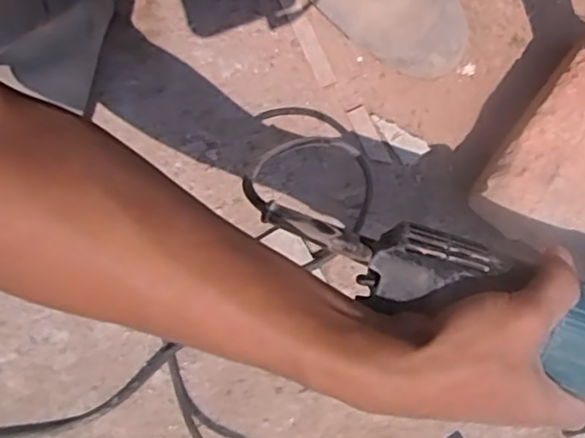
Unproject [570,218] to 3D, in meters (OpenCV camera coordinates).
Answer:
(0.213, 0.000, 0.436)

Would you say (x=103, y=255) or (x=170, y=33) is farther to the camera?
(x=170, y=33)

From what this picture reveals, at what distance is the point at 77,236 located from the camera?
26.5cm

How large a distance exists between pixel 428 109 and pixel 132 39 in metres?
0.286

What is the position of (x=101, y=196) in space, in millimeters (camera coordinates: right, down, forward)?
(-76, -11, 267)

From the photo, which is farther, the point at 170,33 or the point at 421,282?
the point at 170,33

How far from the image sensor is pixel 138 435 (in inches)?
21.96

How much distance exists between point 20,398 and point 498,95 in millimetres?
492

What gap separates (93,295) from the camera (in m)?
0.271

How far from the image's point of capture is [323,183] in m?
0.559

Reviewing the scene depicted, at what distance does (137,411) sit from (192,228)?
324mm

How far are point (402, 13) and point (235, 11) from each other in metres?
0.164

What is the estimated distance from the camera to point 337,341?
0.898 feet

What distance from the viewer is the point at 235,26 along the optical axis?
1.876 ft

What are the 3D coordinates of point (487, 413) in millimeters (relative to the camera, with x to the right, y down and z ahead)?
(95, 92, 292)

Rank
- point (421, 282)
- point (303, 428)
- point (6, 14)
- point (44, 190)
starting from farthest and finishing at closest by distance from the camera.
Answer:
point (303, 428) > point (6, 14) > point (421, 282) > point (44, 190)

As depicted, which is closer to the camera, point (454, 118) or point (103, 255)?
point (103, 255)

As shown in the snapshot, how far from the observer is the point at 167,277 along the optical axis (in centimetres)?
27.1

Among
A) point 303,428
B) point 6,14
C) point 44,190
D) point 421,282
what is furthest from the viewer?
point 303,428

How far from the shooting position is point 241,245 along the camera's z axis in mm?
293

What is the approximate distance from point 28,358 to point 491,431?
15.66 inches

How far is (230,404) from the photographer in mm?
549

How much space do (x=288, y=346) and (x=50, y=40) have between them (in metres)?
0.329
